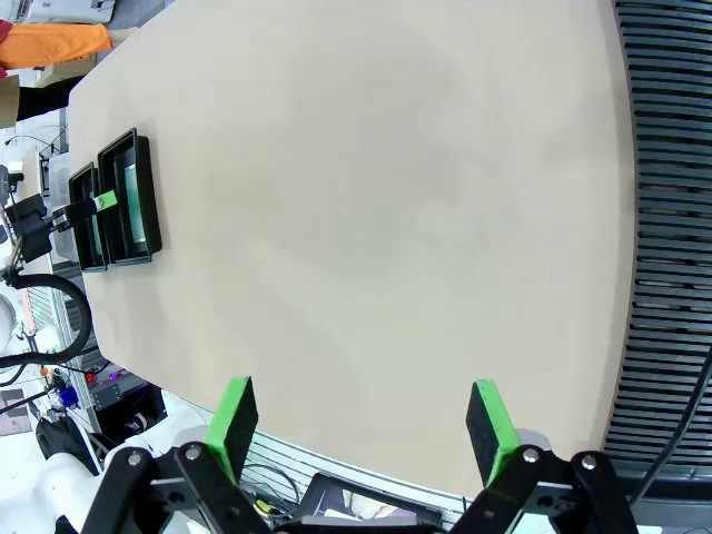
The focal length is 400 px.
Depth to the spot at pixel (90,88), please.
0.572m
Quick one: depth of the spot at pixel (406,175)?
0.315m
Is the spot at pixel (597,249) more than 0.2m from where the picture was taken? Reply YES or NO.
YES
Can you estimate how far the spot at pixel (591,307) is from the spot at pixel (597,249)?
0.044m
